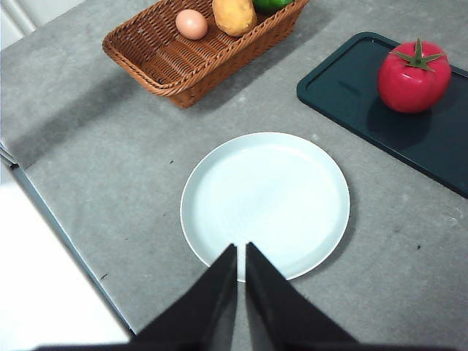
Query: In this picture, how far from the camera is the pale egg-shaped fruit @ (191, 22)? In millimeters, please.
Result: About 520mm.
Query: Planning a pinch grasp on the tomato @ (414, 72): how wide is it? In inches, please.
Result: About 2.9in.
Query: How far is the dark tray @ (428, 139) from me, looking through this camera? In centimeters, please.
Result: About 38.3cm.
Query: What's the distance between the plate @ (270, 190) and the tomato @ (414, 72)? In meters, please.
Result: About 0.202m.
